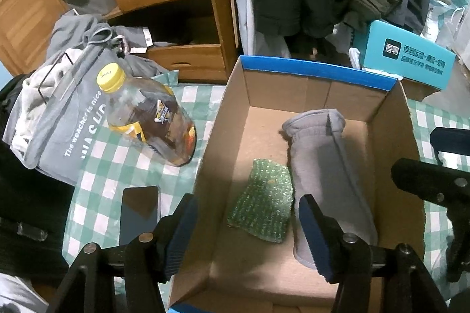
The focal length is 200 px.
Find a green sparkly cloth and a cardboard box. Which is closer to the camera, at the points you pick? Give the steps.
Green sparkly cloth: at (262, 210), depth ~ 25.6 cm
Cardboard box: at (238, 282), depth ~ 22.5 cm
Comparison: 22.5 < 25.6
Closer to the camera: cardboard box
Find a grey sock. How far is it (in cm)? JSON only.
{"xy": [321, 171], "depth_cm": 23.4}
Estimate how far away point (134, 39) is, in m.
0.686
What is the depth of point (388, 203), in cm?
21.0
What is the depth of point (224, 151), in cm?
25.3
